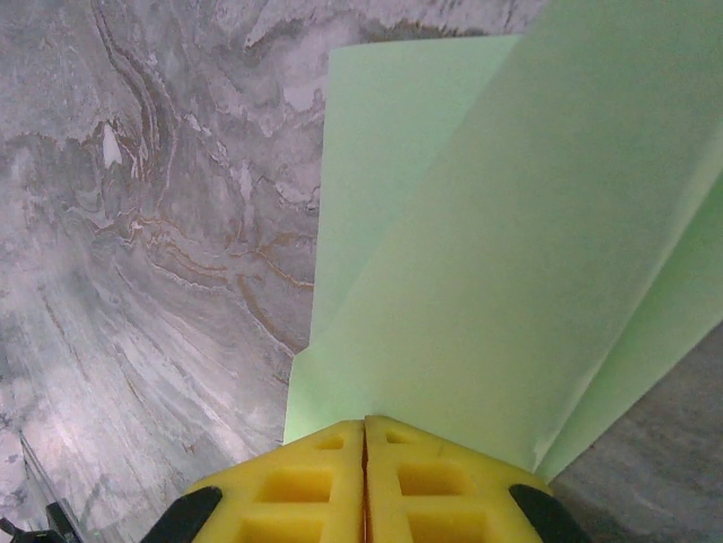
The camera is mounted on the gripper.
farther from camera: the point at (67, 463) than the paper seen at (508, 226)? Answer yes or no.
yes

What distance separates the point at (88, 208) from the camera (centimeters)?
I'd say 21.9 centimeters.

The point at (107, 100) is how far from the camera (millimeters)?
177 millimeters or so.

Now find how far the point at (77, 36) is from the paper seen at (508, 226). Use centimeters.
I'd say 21.6 centimeters.

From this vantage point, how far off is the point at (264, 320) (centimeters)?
Its depth is about 12.0 centimeters.

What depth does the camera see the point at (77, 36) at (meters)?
It's about 0.192 meters away.

